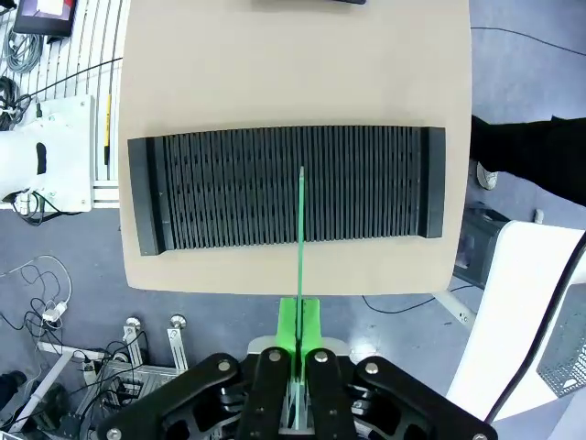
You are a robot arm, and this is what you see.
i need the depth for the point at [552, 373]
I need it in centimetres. 69.4 centimetres
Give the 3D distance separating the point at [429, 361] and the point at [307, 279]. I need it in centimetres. 162.8 centimetres
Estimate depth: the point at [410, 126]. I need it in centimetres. 48.2 centimetres
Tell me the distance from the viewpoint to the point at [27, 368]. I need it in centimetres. 153.6 centimetres
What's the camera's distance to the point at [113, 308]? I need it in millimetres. 1474 millimetres
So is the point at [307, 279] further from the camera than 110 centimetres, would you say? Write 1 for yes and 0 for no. 0
